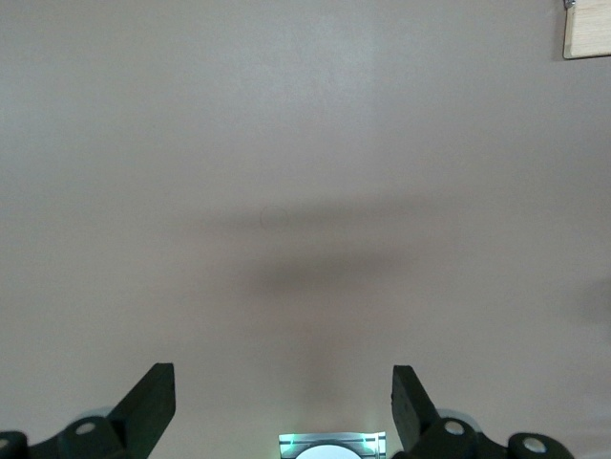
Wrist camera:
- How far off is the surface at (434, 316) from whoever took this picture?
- roughly 0.599 m
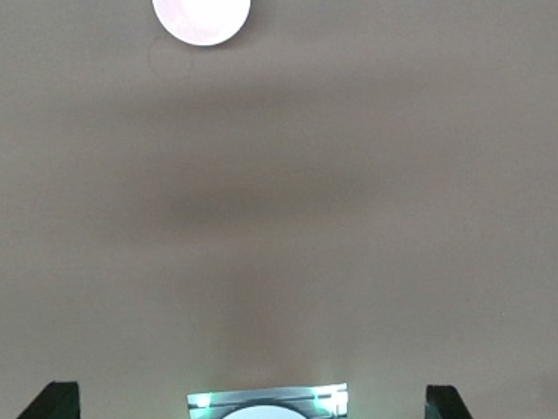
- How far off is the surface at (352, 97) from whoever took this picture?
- roughly 0.574 m
